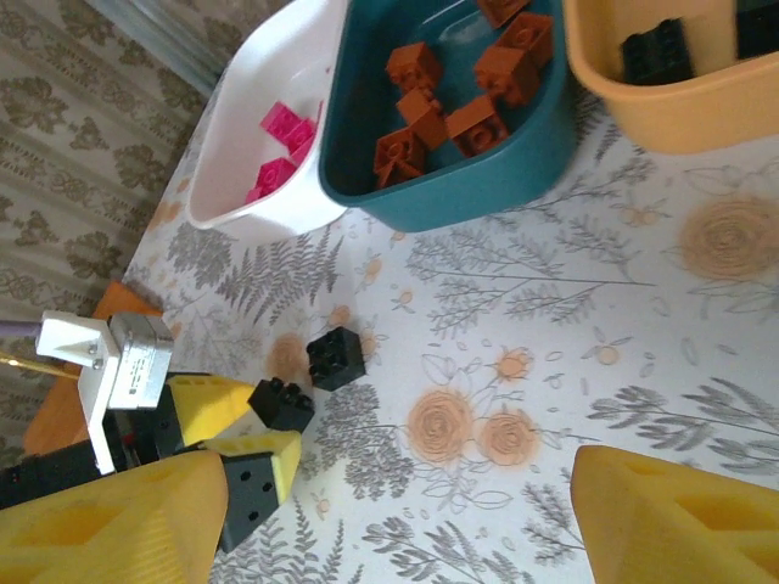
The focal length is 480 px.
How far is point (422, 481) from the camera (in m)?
0.261
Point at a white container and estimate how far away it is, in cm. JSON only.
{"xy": [285, 63], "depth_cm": 50.7}
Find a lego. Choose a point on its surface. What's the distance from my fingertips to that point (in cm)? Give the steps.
Where the fingertips would meet: at (399, 472), depth: about 9.3 cm
Lego: at (336, 359), depth: about 30.1 cm
Ahead = object depth - fingertip depth = 30.1 - 9.3 = 20.8 cm
Right of the fingertips: about -3.7 cm
Down from the fingertips: about 0.7 cm
Distance = sqrt(ahead^2 + right^2 + down^2) = sqrt(20.8^2 + (-3.7)^2 + 0.7^2) = 21.1 cm
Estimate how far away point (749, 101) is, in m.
0.198
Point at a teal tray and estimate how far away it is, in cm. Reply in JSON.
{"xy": [460, 189], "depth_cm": 26.2}
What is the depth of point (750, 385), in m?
0.194
